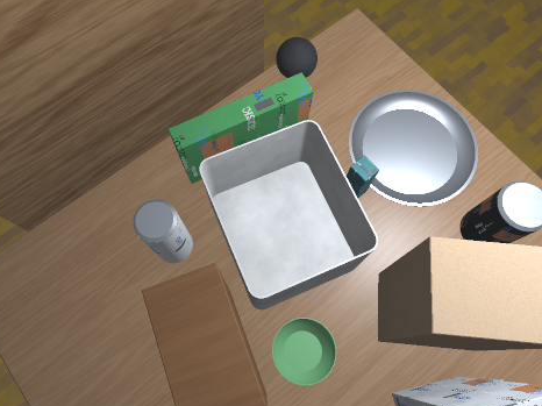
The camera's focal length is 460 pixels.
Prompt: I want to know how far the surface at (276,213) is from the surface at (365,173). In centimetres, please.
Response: 14.8

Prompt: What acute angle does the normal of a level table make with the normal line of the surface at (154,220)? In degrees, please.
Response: 0

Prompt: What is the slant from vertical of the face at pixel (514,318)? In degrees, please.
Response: 90

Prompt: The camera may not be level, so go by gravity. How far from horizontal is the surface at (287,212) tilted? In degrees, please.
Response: 0

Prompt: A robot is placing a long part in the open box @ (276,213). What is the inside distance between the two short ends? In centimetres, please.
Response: 18.2

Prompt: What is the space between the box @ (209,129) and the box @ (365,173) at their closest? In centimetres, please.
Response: 10.4

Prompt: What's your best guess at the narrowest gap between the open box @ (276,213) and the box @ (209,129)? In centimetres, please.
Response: 3.0

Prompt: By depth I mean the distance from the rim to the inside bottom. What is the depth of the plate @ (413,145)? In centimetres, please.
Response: 1.8

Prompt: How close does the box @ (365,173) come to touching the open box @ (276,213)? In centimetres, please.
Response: 2.7

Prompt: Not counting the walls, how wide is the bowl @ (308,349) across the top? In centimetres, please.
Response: 8.0

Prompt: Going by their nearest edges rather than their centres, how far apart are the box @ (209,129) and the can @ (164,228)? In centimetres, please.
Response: 7.2

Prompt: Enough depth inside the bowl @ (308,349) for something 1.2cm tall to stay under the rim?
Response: yes

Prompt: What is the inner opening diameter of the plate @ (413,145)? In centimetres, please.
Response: 18.8

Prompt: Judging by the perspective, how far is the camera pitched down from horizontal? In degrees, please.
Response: 71

